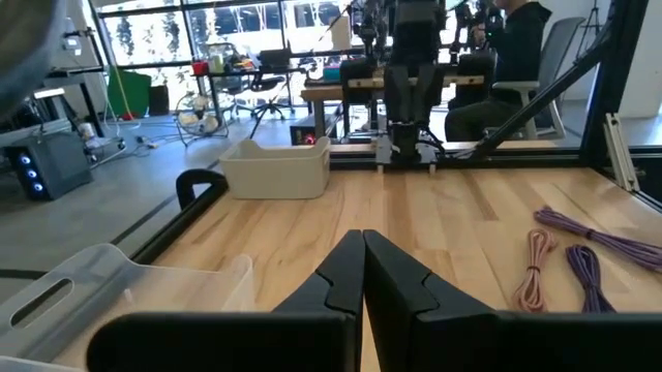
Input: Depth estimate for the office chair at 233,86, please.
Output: 371.4 cm
